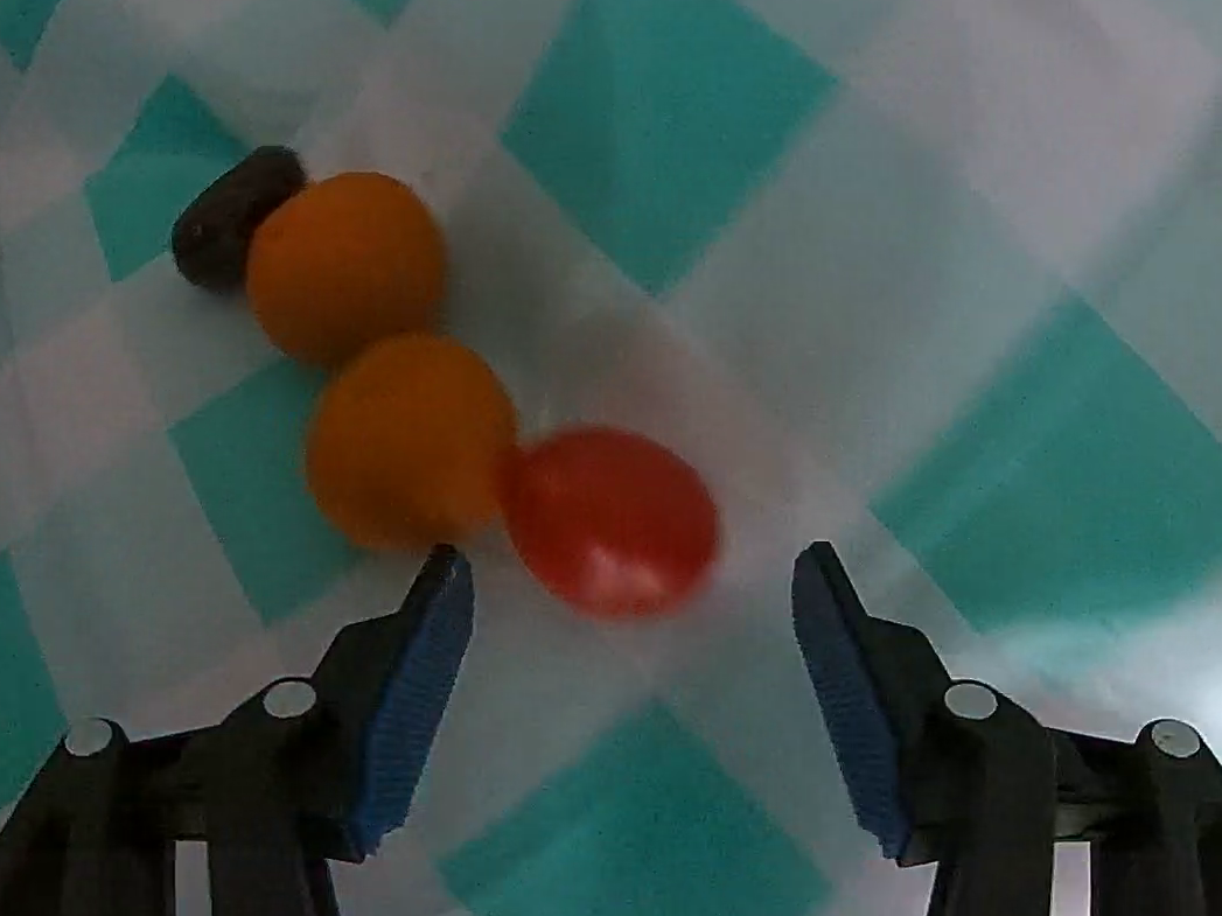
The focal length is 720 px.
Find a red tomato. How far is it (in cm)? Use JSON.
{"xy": [612, 521], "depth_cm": 11.2}
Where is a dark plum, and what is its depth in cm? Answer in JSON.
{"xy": [235, 217], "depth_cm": 13.6}
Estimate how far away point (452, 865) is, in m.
0.10
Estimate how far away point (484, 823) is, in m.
0.11
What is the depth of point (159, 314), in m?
0.15
